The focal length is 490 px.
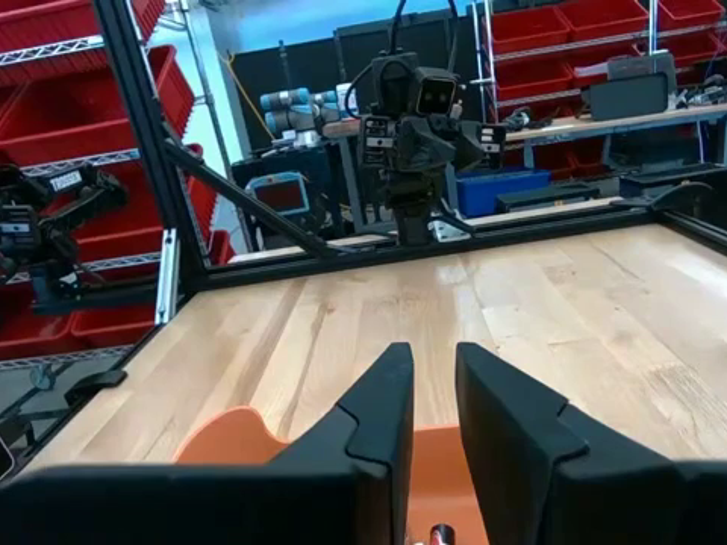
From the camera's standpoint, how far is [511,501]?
7.1 centimetres

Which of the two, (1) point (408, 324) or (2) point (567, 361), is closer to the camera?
(2) point (567, 361)

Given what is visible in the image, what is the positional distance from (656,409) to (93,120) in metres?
2.003

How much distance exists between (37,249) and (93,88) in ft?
3.973

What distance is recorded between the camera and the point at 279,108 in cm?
276.7

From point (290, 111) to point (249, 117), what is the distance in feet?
2.984

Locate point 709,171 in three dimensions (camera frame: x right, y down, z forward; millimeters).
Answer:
(1645, -479, 2230)

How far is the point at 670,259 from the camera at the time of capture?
22.94 inches

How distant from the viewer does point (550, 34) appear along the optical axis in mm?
3413

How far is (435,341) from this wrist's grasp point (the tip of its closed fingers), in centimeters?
40.0

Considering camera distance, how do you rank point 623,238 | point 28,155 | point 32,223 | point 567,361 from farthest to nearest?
point 28,155 → point 32,223 → point 623,238 → point 567,361

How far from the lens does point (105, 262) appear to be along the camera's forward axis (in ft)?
5.710

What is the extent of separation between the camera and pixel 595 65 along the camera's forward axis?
11.417 ft

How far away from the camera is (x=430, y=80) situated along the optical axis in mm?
566

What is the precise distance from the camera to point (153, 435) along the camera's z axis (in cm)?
43.2

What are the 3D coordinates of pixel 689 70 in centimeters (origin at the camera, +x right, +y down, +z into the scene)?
(264.7, -164.0, 381.4)

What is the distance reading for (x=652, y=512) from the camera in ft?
0.128

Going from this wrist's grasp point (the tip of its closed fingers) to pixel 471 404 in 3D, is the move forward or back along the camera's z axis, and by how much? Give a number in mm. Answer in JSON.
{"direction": "back", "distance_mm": 19}

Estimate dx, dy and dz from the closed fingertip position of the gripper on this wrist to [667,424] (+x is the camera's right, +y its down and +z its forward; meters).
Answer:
(0.194, 0.086, 0.217)

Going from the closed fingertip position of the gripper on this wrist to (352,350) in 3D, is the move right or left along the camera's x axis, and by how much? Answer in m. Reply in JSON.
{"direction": "left", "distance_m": 0.027}

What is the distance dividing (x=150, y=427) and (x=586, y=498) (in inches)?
18.33

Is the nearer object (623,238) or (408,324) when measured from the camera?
(408,324)

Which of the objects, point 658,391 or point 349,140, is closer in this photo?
point 658,391

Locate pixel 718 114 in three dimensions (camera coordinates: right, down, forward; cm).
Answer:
(196.1, -87.4, 258.8)

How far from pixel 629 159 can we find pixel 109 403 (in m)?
3.400

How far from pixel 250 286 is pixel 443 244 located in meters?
0.306

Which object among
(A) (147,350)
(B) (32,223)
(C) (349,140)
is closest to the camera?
(A) (147,350)
